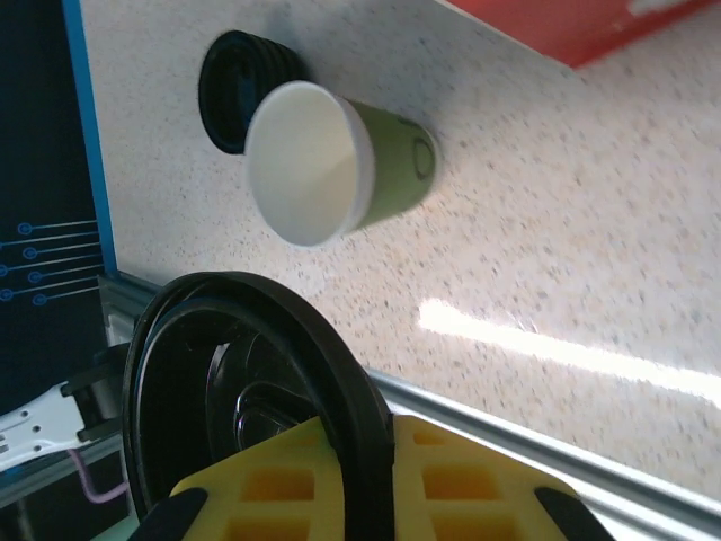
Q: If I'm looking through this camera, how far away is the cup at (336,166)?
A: Close to 0.313 m.
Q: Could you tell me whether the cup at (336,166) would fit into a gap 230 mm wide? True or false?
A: True.
